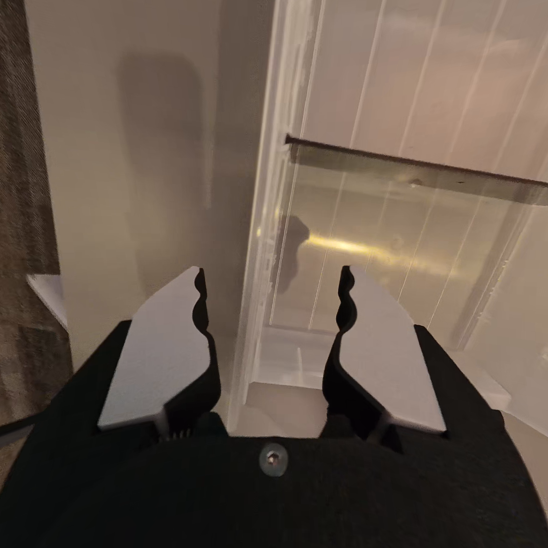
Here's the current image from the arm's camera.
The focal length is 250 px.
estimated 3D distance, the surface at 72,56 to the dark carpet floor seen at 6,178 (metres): 1.063
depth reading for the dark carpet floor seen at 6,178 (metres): 0.866
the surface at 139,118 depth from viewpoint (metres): 0.170
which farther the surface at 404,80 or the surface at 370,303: surface at 404,80
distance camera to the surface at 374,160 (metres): 0.178
